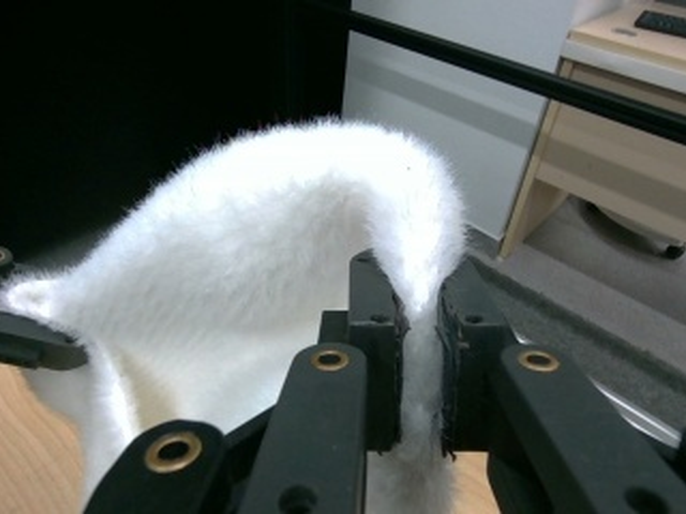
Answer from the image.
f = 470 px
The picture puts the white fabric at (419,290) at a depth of 0.09 metres.
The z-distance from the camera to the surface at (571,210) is 1.77 metres.
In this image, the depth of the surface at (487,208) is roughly 1.48 metres.
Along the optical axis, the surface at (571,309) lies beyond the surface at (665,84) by 0.39 metres.
